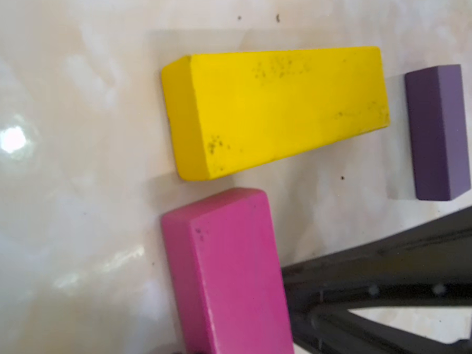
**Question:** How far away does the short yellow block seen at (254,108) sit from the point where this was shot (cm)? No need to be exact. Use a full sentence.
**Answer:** The z-distance from the camera to the short yellow block seen at (254,108) is 10 cm.

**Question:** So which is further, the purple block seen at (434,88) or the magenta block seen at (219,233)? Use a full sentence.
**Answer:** Of the purple block seen at (434,88) and the magenta block seen at (219,233), the one sitting further away is the purple block.

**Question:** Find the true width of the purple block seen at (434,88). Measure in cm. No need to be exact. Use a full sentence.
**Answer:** The real width of the purple block seen at (434,88) is roughly 3 cm.

